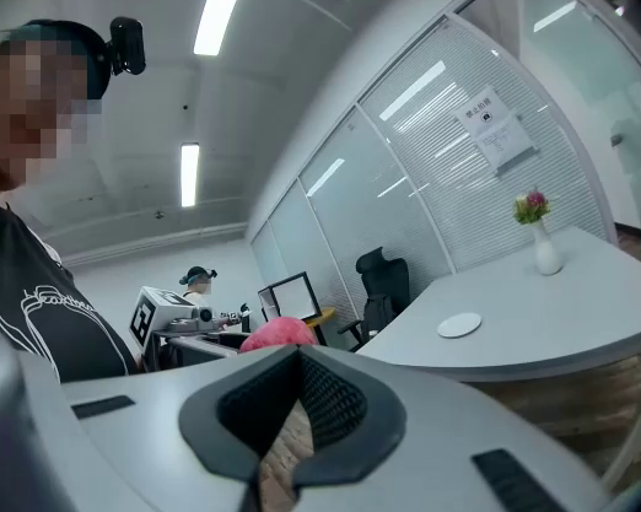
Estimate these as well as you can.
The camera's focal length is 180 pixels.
Operator: Tell me: the spot at pixel column 462, row 204 or the spot at pixel column 306, row 278, which is nearer the camera?
Robot: the spot at pixel column 462, row 204
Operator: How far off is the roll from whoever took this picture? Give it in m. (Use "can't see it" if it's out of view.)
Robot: can't see it
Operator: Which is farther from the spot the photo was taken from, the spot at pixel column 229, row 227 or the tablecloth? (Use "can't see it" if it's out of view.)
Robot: can't see it
Operator: is there a plate here
(Y/N)
Robot: Y
Operator: Say the depth of the spot at pixel column 225, row 292. Give it in m.
Robot: 3.46 m
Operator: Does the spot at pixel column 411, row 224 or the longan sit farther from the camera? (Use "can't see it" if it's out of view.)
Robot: can't see it
